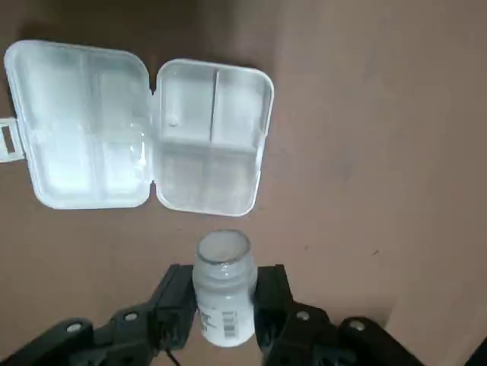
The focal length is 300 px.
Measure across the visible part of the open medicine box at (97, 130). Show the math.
Real size ≈ 15.4 cm
Edge pixels: (9, 119), (263, 151)
Size in the image = sqrt((263 - 9)^2 + (151 - 119)^2) = 256 px
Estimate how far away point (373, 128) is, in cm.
23.7
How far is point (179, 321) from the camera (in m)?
0.106
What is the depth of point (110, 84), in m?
0.181
